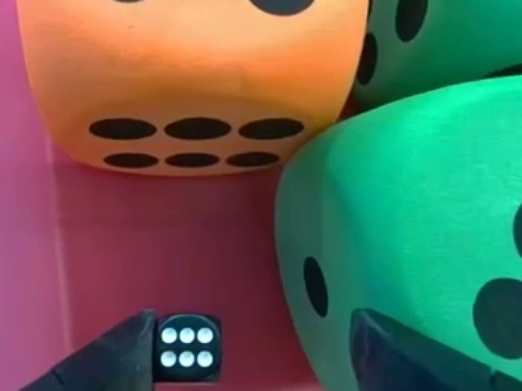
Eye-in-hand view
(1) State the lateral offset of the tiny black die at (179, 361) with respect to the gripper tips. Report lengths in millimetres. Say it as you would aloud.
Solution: Seventeen millimetres left.
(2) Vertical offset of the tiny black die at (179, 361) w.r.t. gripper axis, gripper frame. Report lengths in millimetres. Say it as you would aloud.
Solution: Two millimetres down.
